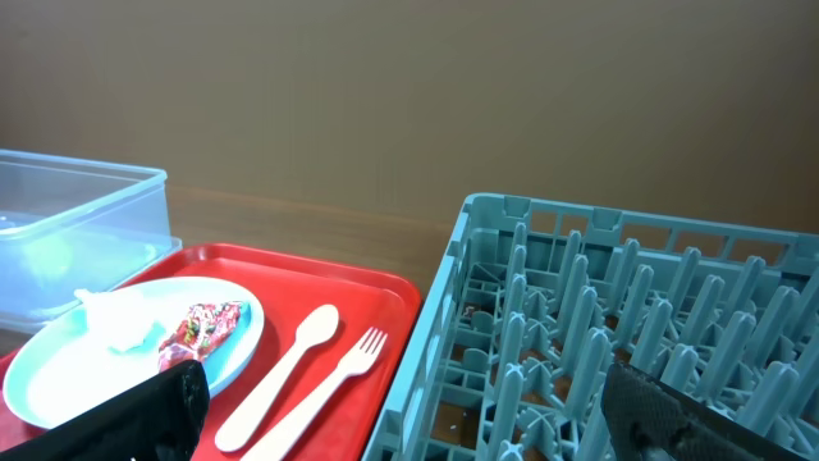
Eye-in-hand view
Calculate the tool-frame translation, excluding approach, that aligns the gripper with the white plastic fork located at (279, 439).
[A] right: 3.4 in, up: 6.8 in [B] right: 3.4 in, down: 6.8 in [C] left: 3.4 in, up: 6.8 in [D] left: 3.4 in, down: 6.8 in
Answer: D
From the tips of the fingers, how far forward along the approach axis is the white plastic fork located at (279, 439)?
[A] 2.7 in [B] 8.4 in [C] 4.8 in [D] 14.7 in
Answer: C
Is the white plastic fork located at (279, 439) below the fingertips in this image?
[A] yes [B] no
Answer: A
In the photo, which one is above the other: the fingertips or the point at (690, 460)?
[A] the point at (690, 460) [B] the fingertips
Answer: B
